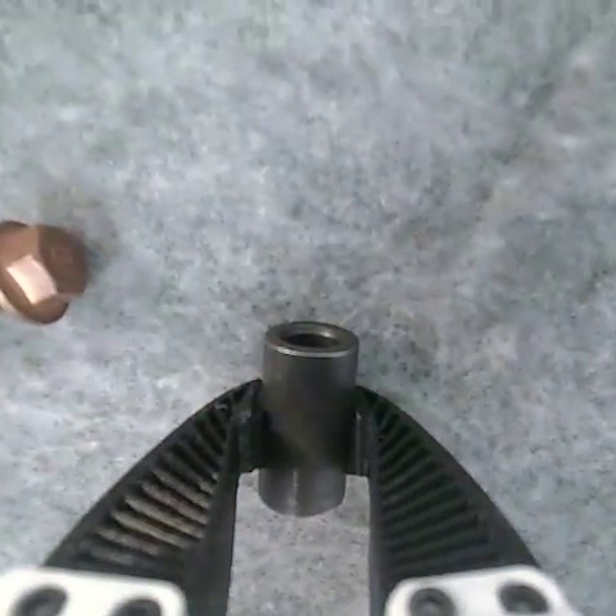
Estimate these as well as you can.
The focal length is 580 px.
the dark sleeve @ 308,366_width: 0.018 meters
